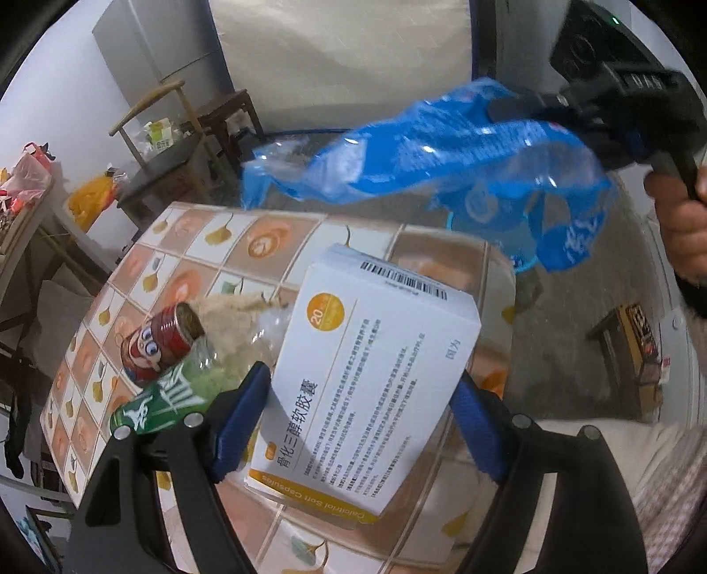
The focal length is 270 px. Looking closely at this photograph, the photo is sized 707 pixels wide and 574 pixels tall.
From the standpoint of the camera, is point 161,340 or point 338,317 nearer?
point 338,317

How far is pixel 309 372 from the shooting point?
0.307 ft

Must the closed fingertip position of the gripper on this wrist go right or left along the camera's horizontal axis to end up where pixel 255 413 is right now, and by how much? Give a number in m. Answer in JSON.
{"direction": "left", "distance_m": 0.035}

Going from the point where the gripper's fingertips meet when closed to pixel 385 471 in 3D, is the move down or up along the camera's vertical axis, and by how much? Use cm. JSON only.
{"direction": "down", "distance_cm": 3.8}

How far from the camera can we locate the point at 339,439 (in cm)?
9.6

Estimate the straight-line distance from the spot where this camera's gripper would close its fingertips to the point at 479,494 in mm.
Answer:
161

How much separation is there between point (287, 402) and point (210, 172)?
1.534 metres

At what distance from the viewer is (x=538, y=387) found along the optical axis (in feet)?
1.913

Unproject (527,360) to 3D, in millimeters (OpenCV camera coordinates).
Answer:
(476, 175, 626)

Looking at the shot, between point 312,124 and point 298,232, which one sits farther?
point 312,124

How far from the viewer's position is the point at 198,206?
0.424m

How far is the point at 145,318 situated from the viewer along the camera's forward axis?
30.6 centimetres

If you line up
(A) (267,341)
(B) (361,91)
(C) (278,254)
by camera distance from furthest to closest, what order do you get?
(B) (361,91) → (C) (278,254) → (A) (267,341)

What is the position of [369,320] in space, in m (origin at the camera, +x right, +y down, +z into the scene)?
(0.005, 0.008, 0.090)

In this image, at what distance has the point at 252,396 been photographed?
3.40 inches

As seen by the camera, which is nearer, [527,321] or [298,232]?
[298,232]

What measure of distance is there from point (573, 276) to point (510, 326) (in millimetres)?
795

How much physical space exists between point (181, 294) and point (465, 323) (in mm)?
347

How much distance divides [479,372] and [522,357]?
1.866 ft

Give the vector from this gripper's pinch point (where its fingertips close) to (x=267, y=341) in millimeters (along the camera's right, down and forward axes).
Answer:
(-67, 0, 71)

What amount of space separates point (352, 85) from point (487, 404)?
4.986 ft

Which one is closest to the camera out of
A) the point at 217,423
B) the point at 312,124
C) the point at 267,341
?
the point at 217,423

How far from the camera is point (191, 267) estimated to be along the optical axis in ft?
1.088

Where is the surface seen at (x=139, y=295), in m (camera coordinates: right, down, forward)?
(-0.339, -0.003, 0.334)

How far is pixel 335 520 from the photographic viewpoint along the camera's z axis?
10.8 centimetres

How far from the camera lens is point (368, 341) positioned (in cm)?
9.1

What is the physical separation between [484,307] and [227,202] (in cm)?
129.2
